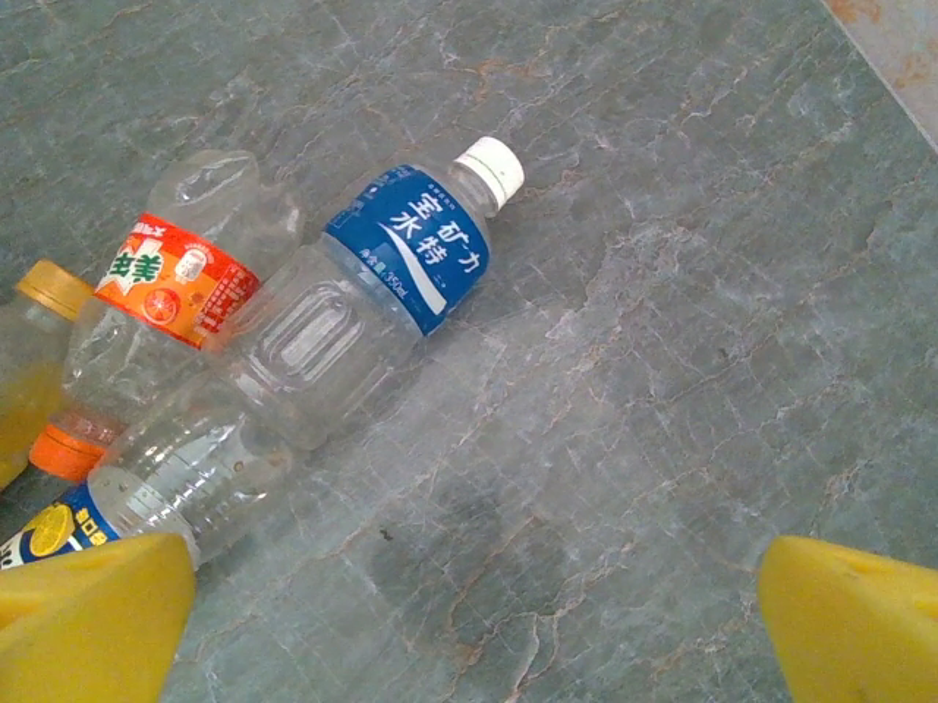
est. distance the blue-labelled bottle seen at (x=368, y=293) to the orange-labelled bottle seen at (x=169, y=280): 82 millimetres
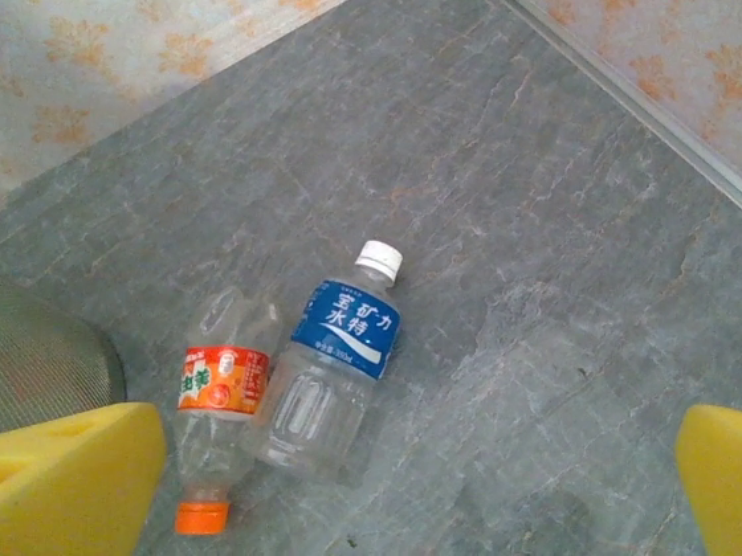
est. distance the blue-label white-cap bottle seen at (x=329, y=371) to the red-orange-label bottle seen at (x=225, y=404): 71 millimetres
